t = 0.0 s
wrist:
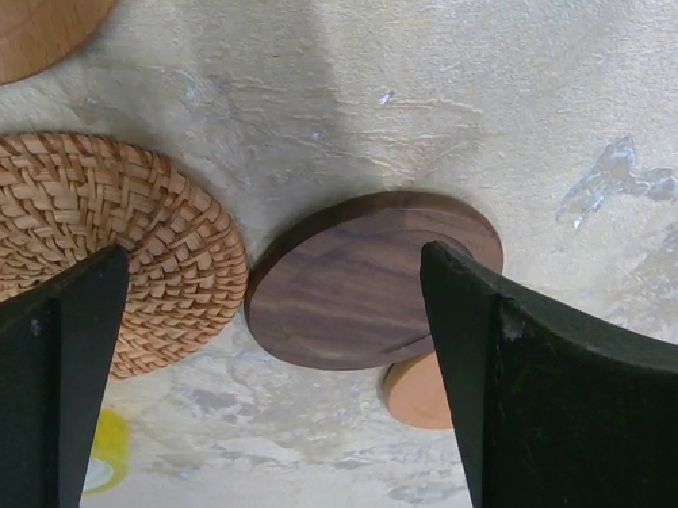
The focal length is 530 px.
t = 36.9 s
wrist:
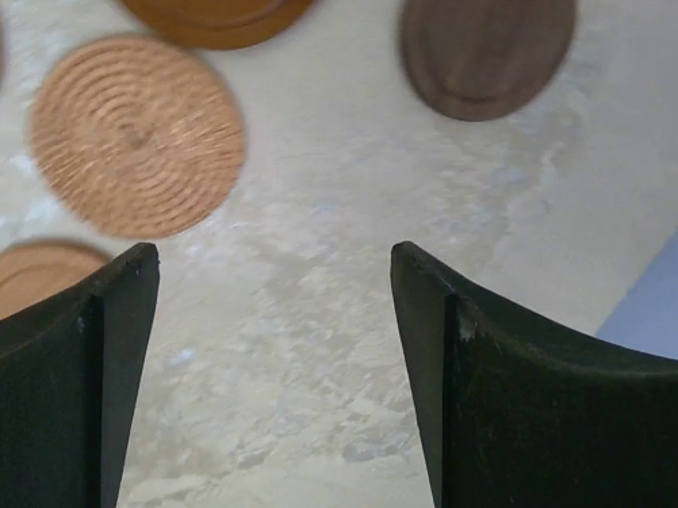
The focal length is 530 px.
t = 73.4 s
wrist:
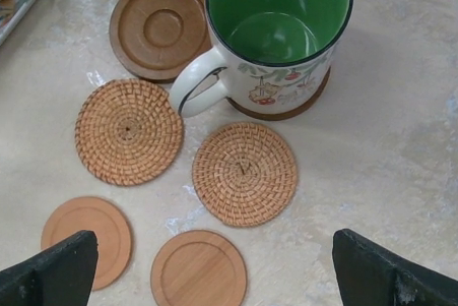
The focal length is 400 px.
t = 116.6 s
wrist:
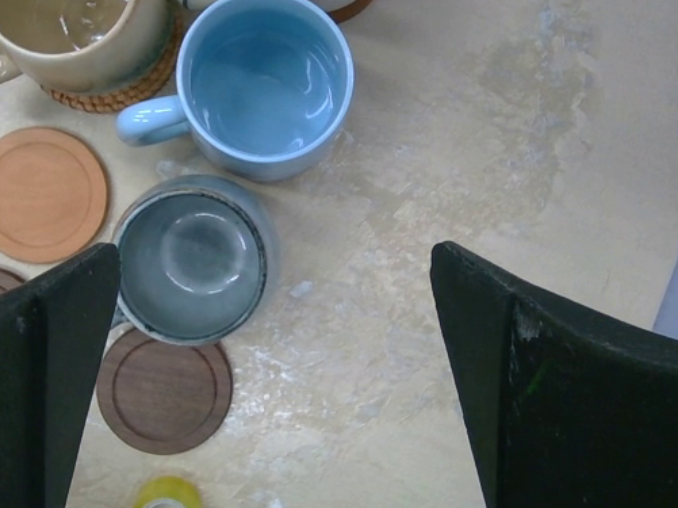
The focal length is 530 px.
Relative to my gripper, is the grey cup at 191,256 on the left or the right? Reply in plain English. Looks like left.
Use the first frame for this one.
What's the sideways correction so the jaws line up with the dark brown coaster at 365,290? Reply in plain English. For the dark brown coaster at 365,290: 3.1 cm right.
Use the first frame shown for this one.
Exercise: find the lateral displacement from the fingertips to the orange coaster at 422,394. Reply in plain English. I'd say 6.6 cm right.
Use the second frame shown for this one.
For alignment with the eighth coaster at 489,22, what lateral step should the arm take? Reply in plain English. That's 10.3 cm right.
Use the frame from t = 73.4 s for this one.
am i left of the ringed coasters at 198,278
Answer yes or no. No
